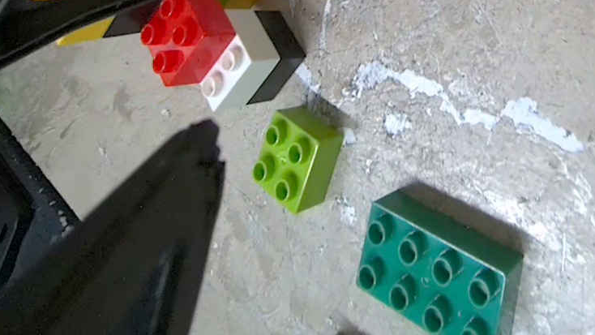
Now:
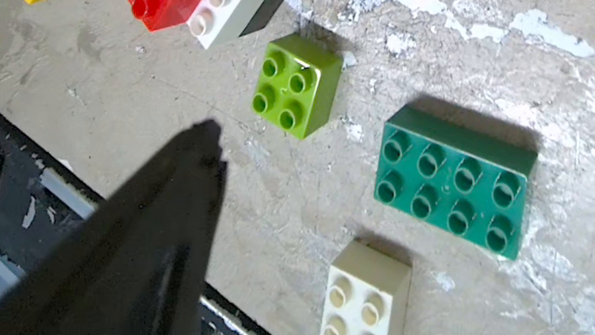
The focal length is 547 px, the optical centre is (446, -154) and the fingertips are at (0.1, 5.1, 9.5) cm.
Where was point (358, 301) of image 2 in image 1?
out of view
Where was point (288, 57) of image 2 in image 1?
[290, 126]
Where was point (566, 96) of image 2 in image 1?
[553, 193]
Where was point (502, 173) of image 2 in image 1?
[482, 270]
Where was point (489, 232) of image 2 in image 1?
[464, 332]
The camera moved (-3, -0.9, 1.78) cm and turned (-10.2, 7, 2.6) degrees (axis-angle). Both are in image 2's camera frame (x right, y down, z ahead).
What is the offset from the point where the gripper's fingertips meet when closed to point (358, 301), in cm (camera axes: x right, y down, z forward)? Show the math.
In image 1: out of view, so can't triangulate
Depth by eye ≈ 23.4 cm
Right of the camera ≈ -3.8 cm
Down from the camera ≈ 18.2 cm
Offset = (right, down, depth) − fingertips = (-3.8, 18.2, 23.4) − (0.1, 5.1, 9.5) = (-3.9, 13.1, 13.9) cm
Between the fingers? no
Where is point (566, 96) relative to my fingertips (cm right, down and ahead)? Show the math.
In image 1: (553, 193)
Lens distortion: small
Corrected for the turn = (553, 193) rotated by (10.2, -7, -2.6) degrees = (490, 62)
Disparity in x = 490 − 566 = -76 px
Pixels from centre = 490 − 446 = 44 px
Depth = (focal length × move right − pixels from centre × move ahead) / disparity = (547 × (-3) − 44 × 1.78) / (-76) = (-1641 − 78.32) / (-76) = -1719.32 / (-76) = 22.6 cm
Right of the camera ≈ 4.9 cm
Down from the camera ≈ 9.6 cm
Offset = (right, down, depth) − fingertips = (4.9, 9.6, 22.6) − (0.1, 5.1, 9.5) = (4.8, 4.5, 13.1) cm
Between the fingers? no
